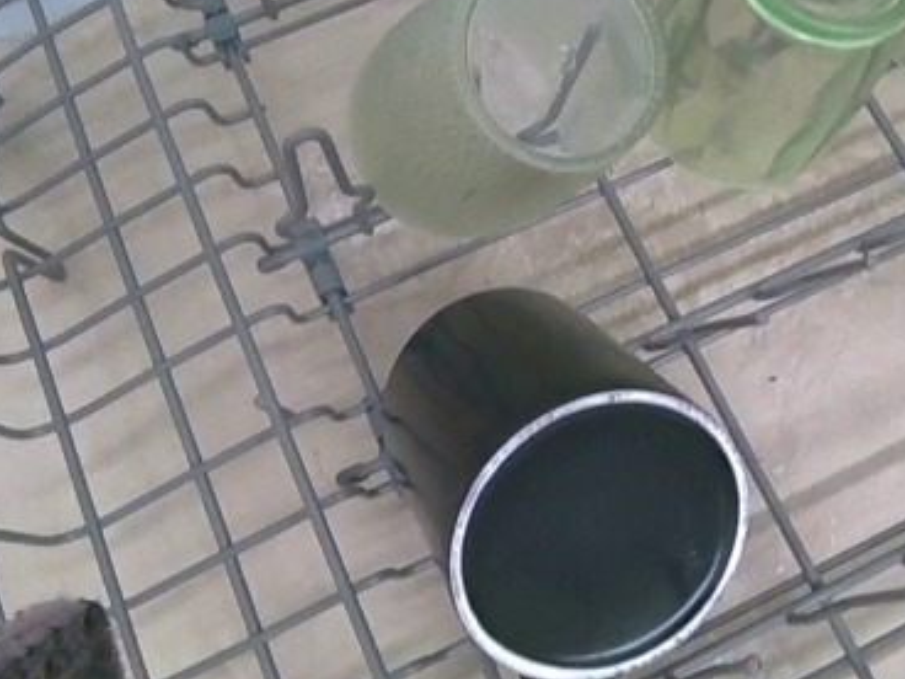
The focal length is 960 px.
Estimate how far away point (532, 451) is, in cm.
22.5
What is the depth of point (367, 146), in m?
0.303
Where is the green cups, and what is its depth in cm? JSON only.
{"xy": [798, 8], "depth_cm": 27.2}
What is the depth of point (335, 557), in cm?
27.8
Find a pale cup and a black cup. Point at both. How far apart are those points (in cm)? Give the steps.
Pale cup: at (515, 82), depth ≈ 23.6 cm
Black cup: at (576, 488), depth ≈ 23.4 cm
Offset in the image plane ≈ 10.1 cm
Depth offset = 23.6 - 23.4 = 0.2 cm
Straight-line distance = √(offset in the image plane² + depth offset²) = √(10.1² + 0.2²) = 10.1 cm
